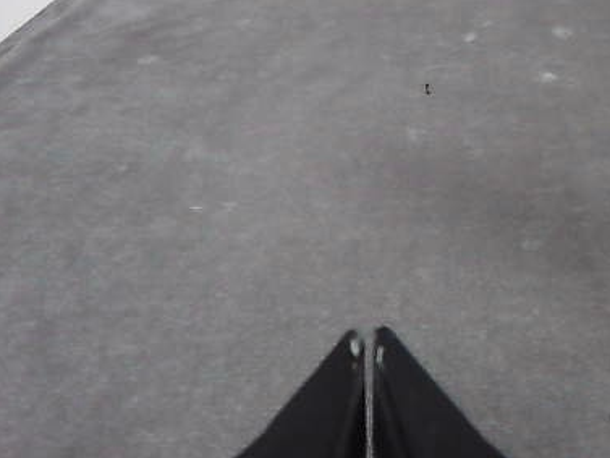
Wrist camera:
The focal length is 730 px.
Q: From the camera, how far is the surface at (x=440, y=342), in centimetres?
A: The depth is 28.2 centimetres.
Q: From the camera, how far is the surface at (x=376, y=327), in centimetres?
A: The depth is 29.3 centimetres.
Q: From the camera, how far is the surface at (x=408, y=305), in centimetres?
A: The depth is 30.0 centimetres.
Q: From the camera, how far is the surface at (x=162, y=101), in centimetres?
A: The depth is 47.8 centimetres.
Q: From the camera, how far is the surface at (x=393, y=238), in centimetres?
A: The depth is 33.5 centimetres.
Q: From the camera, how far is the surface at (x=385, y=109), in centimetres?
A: The depth is 43.2 centimetres.
